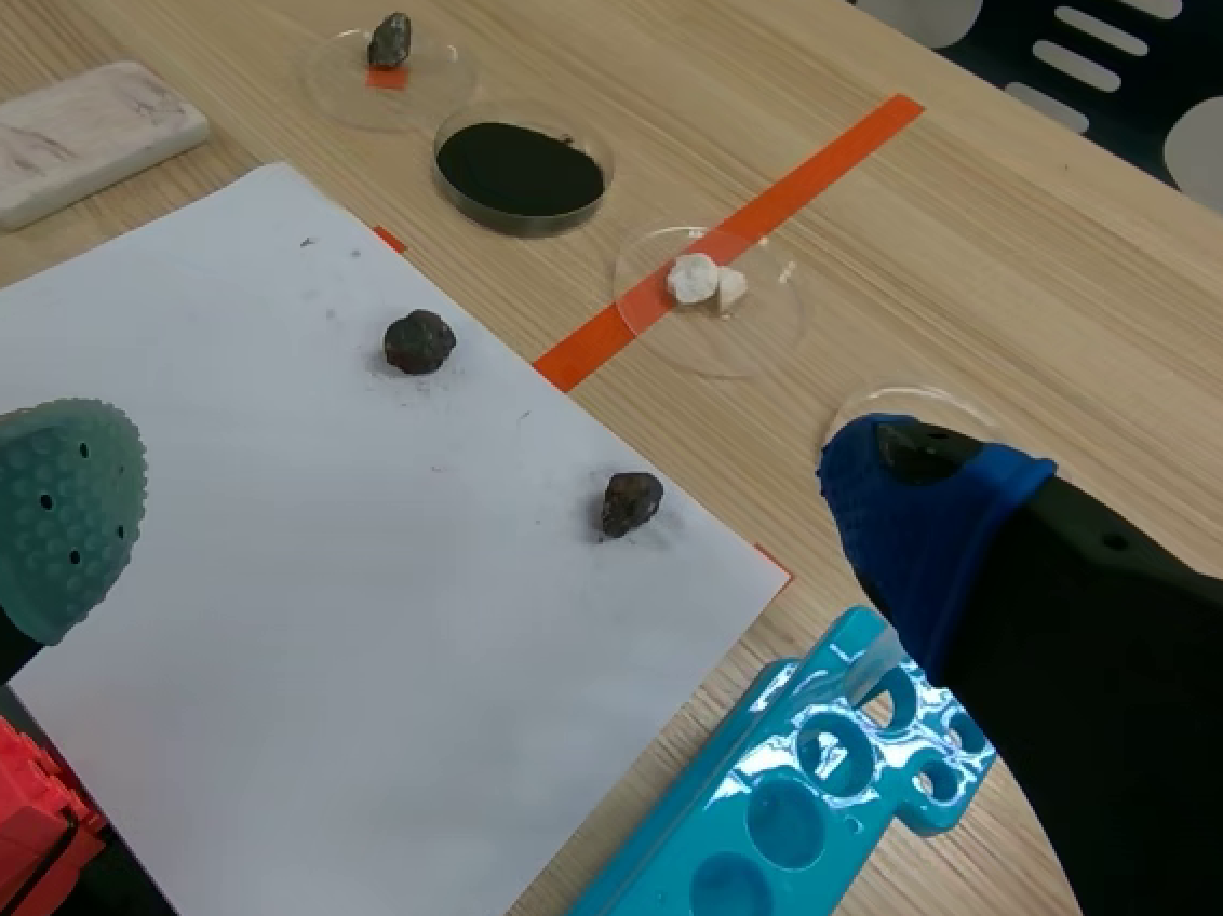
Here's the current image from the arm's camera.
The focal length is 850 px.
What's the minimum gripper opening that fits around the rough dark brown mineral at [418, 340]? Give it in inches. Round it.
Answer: 1 in
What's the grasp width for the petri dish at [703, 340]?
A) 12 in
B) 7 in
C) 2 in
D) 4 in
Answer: D
